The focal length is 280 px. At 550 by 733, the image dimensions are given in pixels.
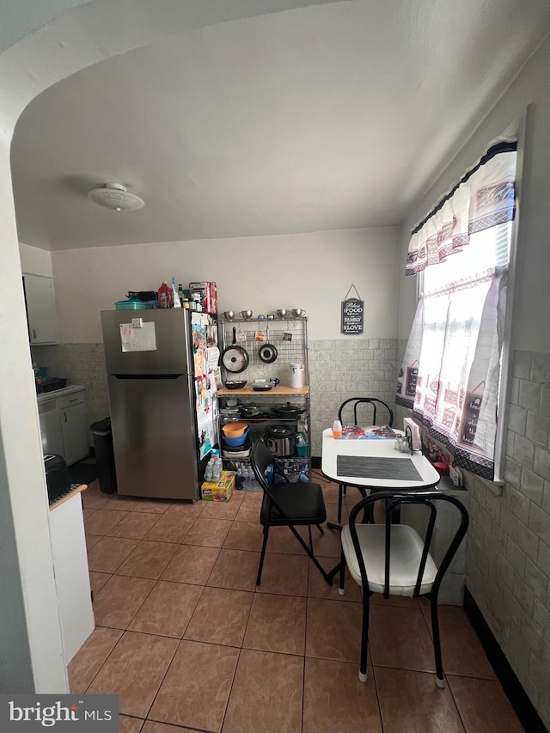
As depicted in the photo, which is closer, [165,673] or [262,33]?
[262,33]

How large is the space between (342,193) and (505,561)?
2.31 metres

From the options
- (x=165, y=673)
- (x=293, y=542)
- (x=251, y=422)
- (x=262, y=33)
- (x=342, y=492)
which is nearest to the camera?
(x=262, y=33)

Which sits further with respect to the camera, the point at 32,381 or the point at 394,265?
the point at 394,265

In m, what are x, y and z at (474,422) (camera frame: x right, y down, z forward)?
(0.93, 0.26, 1.29)

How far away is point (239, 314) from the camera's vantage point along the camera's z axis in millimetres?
2895

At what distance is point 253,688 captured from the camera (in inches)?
43.9

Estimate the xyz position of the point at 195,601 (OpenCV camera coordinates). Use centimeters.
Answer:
(-43, 128, 150)

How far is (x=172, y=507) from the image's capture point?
238 centimetres

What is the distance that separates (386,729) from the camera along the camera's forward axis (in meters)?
1.00

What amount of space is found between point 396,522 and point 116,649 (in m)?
1.74

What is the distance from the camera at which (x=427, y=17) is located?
874 mm

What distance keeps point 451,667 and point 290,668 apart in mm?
688

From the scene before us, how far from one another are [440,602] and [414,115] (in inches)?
96.4

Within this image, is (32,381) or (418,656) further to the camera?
(418,656)

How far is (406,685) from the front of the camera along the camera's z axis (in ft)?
3.68

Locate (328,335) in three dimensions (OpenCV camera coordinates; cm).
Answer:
(56, -32, 287)

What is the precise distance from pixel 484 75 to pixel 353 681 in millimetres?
2493

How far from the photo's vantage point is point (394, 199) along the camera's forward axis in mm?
2148

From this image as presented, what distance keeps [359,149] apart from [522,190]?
86 cm

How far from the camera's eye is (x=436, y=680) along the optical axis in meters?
1.12

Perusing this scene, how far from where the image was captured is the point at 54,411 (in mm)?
2885

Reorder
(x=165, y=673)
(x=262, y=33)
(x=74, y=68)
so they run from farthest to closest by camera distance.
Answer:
(x=165, y=673)
(x=262, y=33)
(x=74, y=68)
